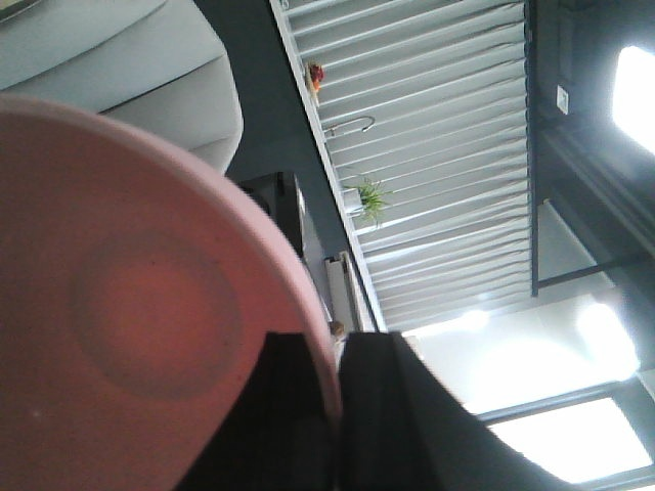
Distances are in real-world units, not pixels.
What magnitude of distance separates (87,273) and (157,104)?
36.76 inches

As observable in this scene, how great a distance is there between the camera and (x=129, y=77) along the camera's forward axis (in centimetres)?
98.6

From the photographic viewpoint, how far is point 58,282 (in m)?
0.176

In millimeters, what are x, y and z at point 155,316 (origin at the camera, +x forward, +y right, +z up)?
(180, -60, -30)

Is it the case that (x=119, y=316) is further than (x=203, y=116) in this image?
No

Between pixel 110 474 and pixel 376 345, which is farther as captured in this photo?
pixel 110 474

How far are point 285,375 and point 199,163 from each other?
0.179 feet

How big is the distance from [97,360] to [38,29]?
0.823 m

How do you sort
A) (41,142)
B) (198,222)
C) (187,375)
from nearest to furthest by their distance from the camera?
1. (41,142)
2. (198,222)
3. (187,375)

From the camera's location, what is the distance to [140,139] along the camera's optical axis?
0.380 feet

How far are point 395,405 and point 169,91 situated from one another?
104.4 centimetres

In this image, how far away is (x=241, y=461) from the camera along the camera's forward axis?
0.263ft

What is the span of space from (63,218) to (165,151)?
75mm

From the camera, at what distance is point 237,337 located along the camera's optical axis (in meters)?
0.172

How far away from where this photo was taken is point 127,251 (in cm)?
17.6

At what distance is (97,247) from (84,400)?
0.176ft

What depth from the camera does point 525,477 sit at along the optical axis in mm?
75

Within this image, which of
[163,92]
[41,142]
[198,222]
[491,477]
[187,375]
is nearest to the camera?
[491,477]

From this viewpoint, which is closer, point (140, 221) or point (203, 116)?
point (140, 221)

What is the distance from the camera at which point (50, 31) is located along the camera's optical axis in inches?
32.63

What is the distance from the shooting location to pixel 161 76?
1015 millimetres

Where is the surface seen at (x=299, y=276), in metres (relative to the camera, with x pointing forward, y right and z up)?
(0.113, -0.006, -0.010)

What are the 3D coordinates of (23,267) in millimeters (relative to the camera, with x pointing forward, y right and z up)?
(168, -100, -11)
